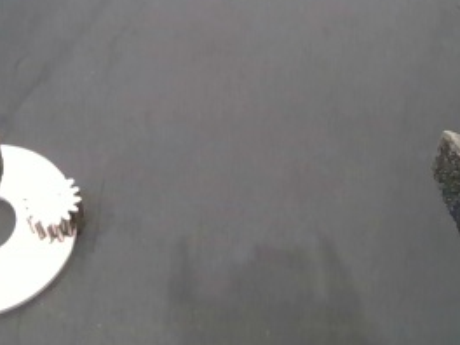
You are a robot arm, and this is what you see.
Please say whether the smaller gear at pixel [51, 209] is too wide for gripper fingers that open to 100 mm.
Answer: No
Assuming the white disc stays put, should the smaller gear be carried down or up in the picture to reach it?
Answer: down
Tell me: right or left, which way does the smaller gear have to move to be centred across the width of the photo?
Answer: right
